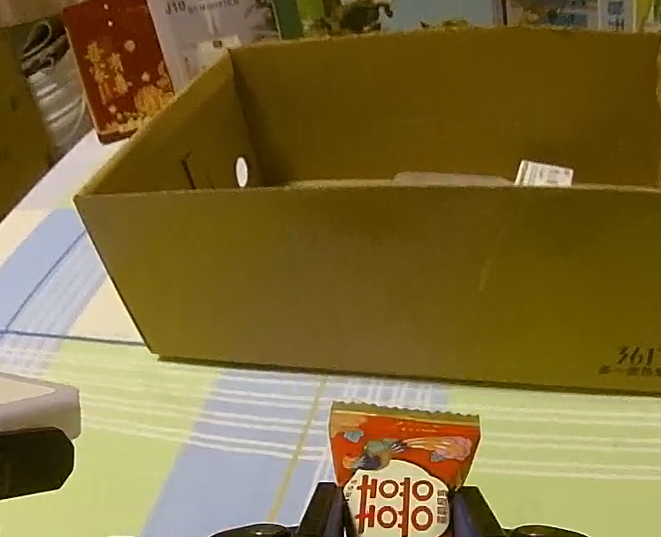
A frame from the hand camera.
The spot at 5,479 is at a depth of 6.1 in.
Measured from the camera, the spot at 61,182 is 26.8 in away.
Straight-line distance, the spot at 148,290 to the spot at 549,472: 9.7 in.
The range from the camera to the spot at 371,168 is 20.9 in.
